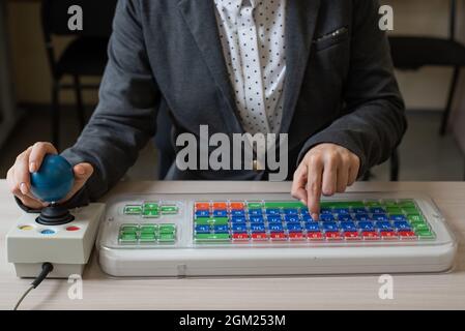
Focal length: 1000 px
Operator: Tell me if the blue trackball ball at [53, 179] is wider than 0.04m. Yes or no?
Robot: Yes
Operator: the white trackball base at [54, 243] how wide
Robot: 0.12m
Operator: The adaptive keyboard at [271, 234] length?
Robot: 0.47m
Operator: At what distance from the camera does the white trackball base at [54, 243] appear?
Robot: 1.29m
